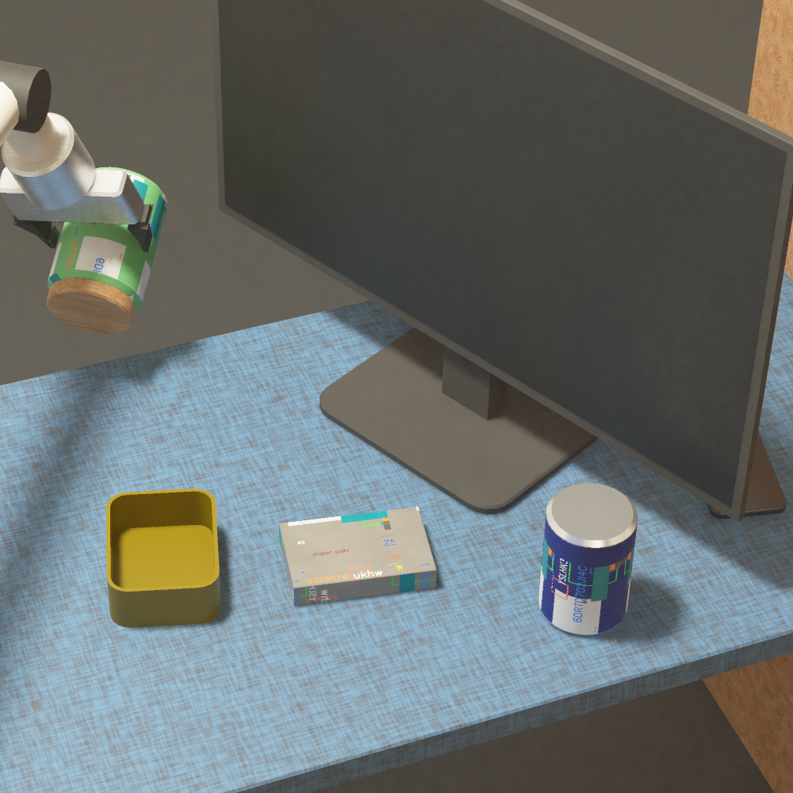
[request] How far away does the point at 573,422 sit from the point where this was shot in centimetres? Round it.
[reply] 206 cm, roughly.
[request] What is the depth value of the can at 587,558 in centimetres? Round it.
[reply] Around 191 cm.
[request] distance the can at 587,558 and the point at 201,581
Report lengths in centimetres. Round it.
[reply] 33 cm
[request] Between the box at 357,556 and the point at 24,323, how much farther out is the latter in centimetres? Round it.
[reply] It's 123 cm deeper.
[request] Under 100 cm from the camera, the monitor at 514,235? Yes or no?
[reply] no
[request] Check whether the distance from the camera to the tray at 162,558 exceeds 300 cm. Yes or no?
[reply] no
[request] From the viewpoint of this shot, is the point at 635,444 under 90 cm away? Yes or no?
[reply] no
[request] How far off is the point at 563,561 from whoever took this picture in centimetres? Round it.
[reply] Its depth is about 193 cm.
